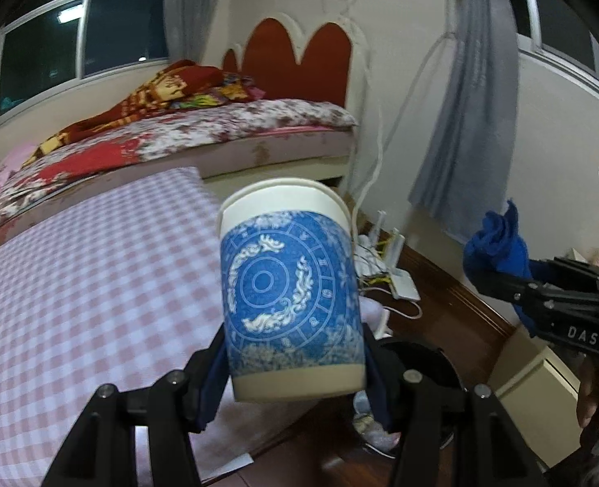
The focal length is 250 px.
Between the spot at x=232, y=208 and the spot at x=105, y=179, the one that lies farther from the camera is the spot at x=105, y=179.
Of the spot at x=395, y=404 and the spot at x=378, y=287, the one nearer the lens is the spot at x=395, y=404.
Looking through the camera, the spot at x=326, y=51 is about 86.1 centimetres away.
